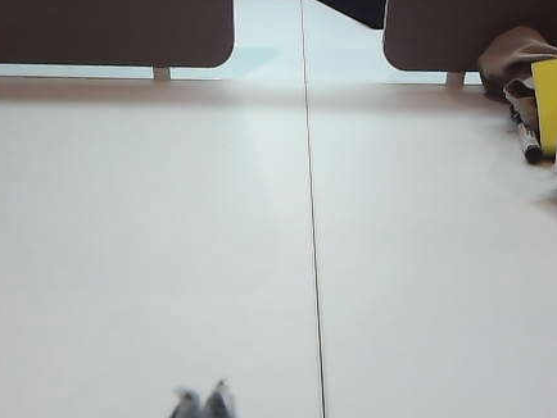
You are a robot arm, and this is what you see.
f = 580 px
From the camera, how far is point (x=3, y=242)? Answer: 43.6cm
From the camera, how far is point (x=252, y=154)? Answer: 58.2cm
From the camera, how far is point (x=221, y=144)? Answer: 60.4cm
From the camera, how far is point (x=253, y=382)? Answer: 32.2cm
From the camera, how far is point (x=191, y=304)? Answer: 37.7cm
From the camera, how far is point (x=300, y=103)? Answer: 72.1cm
